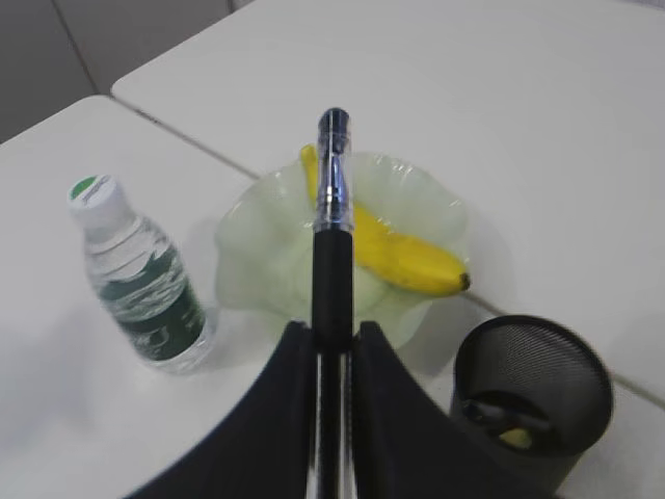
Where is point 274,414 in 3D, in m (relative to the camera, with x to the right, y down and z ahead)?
(-0.009, 0.028, 0.079)

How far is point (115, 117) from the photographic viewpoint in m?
0.69

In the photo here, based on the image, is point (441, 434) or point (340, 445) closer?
point (441, 434)

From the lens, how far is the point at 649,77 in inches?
24.88

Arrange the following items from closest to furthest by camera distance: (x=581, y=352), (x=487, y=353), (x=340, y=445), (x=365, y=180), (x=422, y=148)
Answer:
(x=340, y=445) < (x=581, y=352) < (x=487, y=353) < (x=365, y=180) < (x=422, y=148)

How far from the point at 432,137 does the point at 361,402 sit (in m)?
0.54

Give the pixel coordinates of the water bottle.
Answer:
(140,282)

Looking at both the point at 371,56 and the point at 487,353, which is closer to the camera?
the point at 487,353

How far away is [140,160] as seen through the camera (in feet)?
2.05

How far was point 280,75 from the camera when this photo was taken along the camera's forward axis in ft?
2.38

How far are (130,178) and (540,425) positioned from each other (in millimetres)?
497

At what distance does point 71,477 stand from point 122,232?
0.19m

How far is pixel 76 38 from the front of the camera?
1.23 metres

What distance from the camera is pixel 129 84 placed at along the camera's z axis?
75.2 cm

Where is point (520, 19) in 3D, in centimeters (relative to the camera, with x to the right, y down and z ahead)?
(27.5, -31.1, 76.1)

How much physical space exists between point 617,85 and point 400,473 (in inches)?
27.12

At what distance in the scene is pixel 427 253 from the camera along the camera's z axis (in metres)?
0.40

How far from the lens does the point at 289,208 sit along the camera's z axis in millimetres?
500
